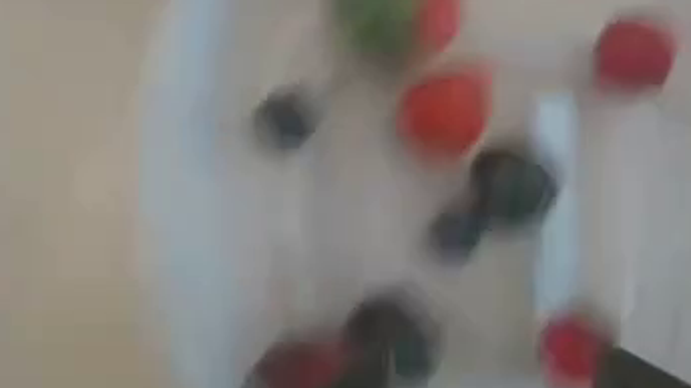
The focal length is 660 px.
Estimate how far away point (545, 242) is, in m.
0.20
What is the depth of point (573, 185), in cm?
20.1
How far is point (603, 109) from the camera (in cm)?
20.4
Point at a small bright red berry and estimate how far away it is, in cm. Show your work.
Position in the image: (635, 53)
Edges: (595, 55), (675, 55)
Size in pixels = 675 - 595 = 80 px
Physical size ~ 2.3 cm
Distance from the camera = focal length * physical size / size in pixels = 660 * 2.3 / 80 = 19.0 cm
